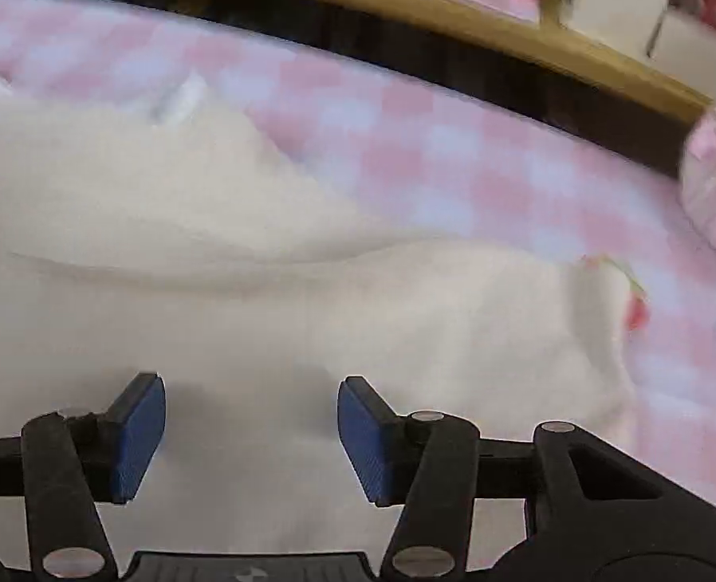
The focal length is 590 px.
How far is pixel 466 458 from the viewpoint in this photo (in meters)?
0.083

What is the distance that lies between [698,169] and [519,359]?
0.552ft

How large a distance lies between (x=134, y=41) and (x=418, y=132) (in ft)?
0.517

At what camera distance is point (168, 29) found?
293 mm

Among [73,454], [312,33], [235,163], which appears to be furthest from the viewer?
[312,33]

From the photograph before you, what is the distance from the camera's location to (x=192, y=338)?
0.170 meters

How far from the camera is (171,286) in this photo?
0.178m

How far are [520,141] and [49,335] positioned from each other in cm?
23.3

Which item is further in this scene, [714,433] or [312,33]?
[312,33]

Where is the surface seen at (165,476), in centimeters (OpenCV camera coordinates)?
(-5.0, 5.0, 14.8)

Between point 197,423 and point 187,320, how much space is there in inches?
1.28

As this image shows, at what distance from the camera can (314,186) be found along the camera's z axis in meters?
0.212

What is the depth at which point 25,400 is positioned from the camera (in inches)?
5.78

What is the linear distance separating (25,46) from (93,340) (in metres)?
0.201

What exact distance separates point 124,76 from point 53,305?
145 millimetres

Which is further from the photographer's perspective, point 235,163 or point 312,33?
point 312,33

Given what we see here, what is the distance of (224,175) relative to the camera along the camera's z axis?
20.0cm

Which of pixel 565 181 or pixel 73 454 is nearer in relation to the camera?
pixel 73 454

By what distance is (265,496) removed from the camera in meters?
0.149

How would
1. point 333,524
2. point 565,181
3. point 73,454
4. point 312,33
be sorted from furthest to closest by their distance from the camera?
1. point 312,33
2. point 565,181
3. point 333,524
4. point 73,454

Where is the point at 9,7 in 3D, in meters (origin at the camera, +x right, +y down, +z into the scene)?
(-0.206, -0.173, 0.286)

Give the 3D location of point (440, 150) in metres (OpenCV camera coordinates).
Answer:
(0.039, -0.064, 0.268)

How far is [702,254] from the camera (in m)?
0.266
